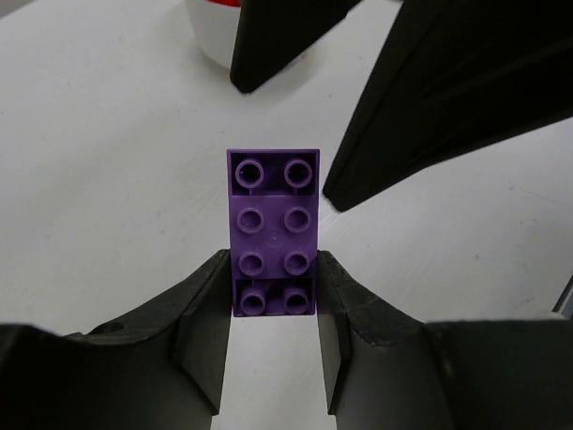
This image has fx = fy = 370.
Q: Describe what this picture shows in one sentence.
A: A purple toy building brick is held between two dark gripper fingers, with other black pointed shapes at the upper right.
Q: If I'm looking through this camera, how far away is the purple lego at (273, 207)?
A: The purple lego at (273, 207) sits about 0.133 m away.
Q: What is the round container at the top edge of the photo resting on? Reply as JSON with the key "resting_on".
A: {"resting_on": "white surface"}
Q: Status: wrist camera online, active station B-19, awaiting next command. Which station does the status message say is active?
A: Station B-19
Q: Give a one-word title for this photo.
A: Brick
